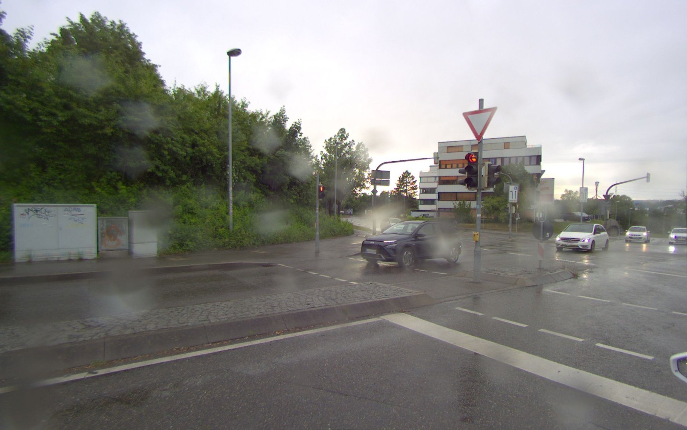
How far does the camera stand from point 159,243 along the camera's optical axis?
12361 mm

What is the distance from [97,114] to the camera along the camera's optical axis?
12336 mm

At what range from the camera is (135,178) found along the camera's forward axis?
50.9 feet

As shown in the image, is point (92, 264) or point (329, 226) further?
point (329, 226)

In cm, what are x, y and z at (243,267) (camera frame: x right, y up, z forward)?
(-297, -138, 1017)

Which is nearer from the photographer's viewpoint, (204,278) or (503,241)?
(503,241)

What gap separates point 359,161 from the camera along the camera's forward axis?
154 feet

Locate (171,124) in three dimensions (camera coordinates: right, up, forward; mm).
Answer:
(-7669, 3895, 15436)

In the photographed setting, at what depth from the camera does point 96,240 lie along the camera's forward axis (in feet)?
34.5

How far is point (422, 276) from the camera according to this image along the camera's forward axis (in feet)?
29.6

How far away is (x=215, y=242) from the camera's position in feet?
46.6

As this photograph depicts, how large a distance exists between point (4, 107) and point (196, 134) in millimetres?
7139

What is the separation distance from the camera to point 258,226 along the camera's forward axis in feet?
54.5

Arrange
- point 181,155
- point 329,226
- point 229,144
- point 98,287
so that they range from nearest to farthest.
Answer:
point 98,287
point 181,155
point 229,144
point 329,226

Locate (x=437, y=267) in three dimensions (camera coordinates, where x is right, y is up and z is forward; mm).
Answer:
(2800, -1469, 10805)

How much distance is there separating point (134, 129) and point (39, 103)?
2861 mm

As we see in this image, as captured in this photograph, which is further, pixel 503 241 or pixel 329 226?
pixel 329 226

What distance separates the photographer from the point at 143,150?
13612mm

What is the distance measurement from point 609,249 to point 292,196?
63.6 ft

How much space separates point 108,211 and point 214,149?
587 cm

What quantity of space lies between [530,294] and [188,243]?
454 inches

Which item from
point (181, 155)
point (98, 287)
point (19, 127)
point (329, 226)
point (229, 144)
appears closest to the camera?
point (98, 287)

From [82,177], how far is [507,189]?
3079cm
